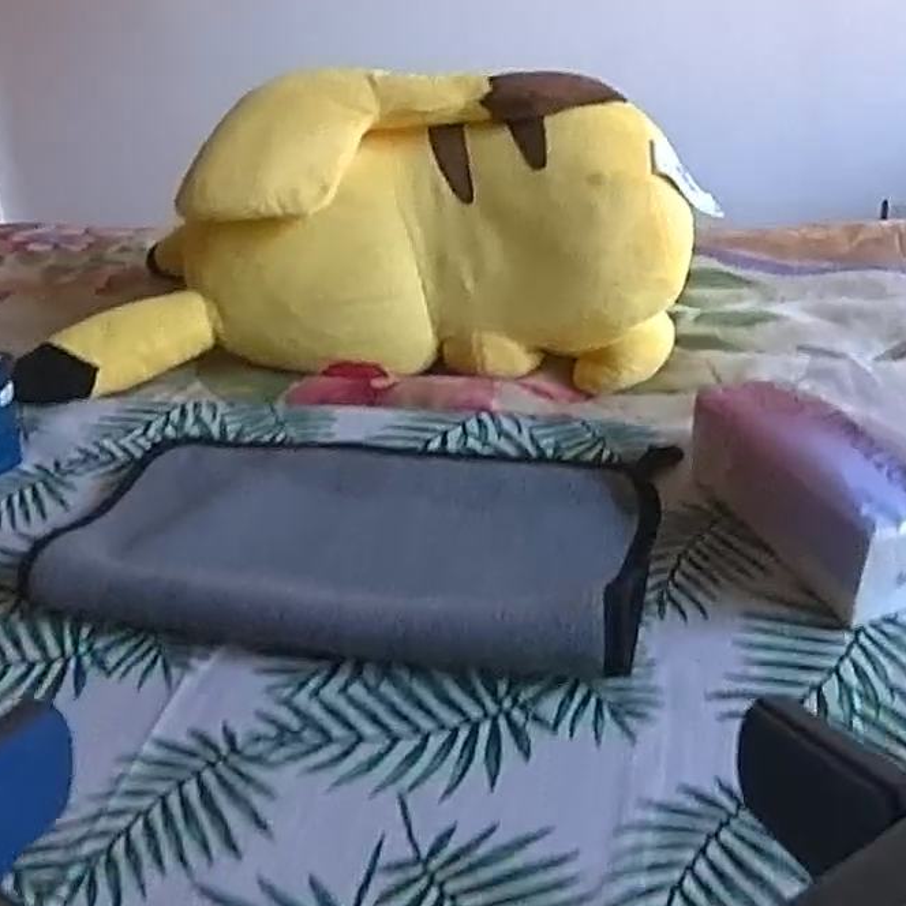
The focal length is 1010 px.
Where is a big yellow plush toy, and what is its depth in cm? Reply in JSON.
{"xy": [485, 224], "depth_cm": 67.3}
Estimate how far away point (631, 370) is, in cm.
69.1
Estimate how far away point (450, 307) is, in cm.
69.9
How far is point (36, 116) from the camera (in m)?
1.83
